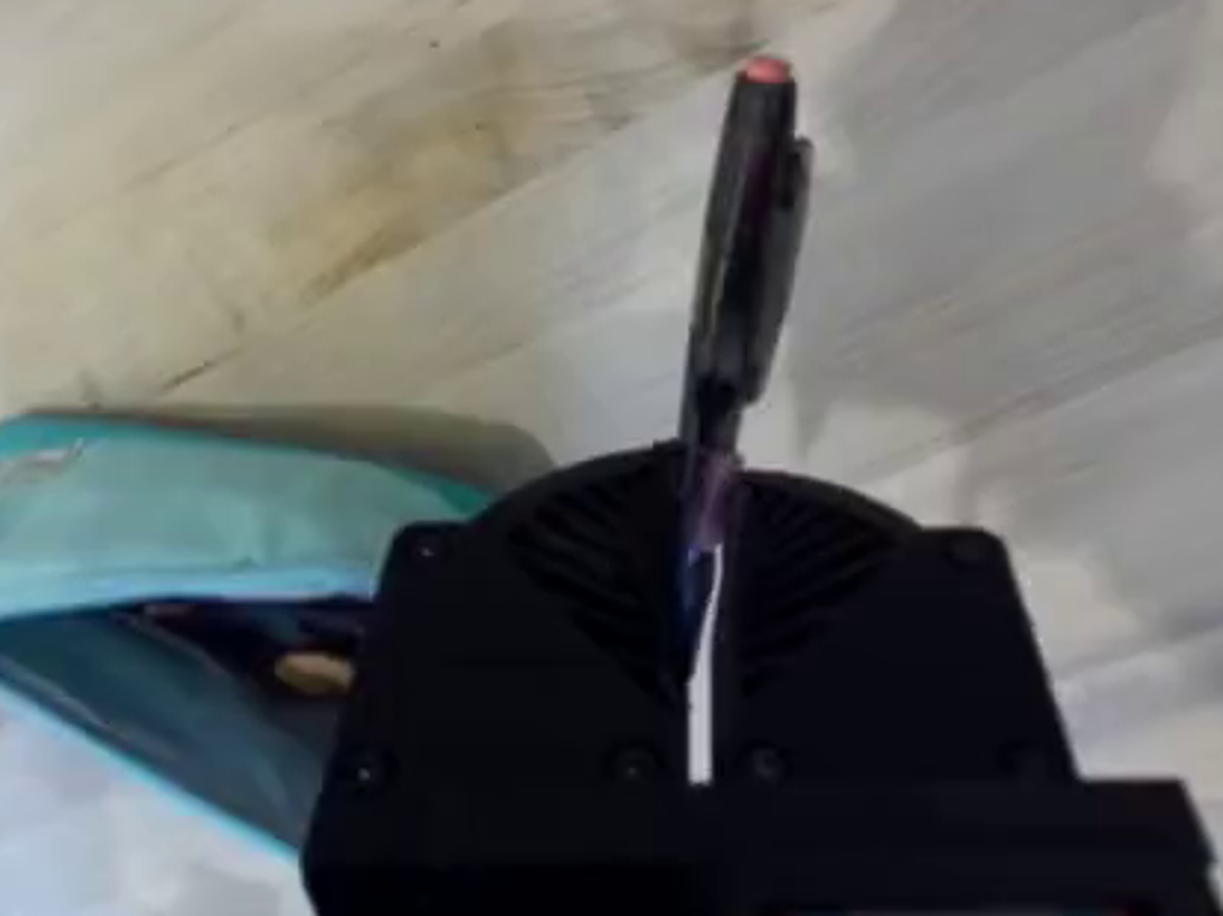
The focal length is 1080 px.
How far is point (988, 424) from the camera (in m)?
0.341
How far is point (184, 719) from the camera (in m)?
0.343
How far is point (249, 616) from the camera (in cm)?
37.1
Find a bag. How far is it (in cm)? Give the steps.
Pixel: (128, 562)
Opposite edges: (66, 725), (221, 436)
Size in the image = √((221 − 66)² + (725 − 436)²) = 328 px
Physical size ≈ 10.2 cm
Depth = focal length × physical size / size in the image = 1080 × 10.2 / 328 = 33.6 cm
